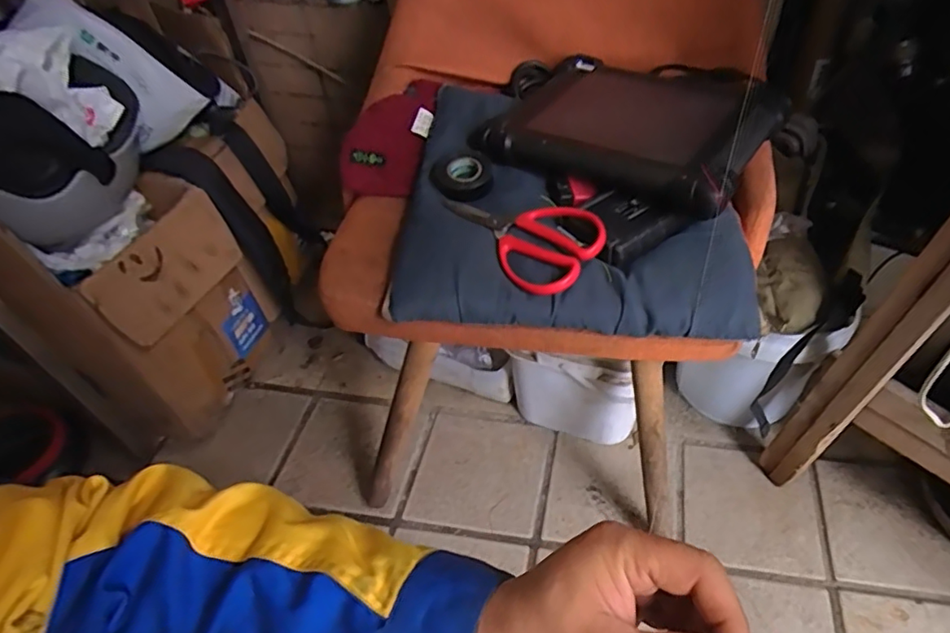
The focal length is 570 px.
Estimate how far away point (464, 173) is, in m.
0.621
